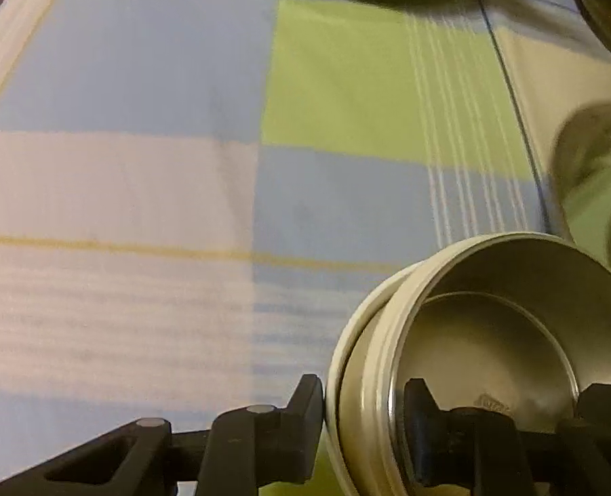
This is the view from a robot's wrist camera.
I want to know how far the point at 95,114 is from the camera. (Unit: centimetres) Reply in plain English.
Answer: The point at 95,114 appears at a camera distance of 27.5 cm.
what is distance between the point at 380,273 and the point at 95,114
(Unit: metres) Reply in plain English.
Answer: Taking depth into account, the point at 380,273 and the point at 95,114 are 0.189 m apart.
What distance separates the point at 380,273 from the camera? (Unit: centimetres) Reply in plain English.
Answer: The distance from the camera to the point at 380,273 is 25.5 cm.
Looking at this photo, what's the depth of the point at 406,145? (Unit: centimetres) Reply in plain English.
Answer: From the lens, the point at 406,145 is about 29.9 cm away.
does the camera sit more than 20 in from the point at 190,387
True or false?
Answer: False
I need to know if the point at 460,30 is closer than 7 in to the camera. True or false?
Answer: False
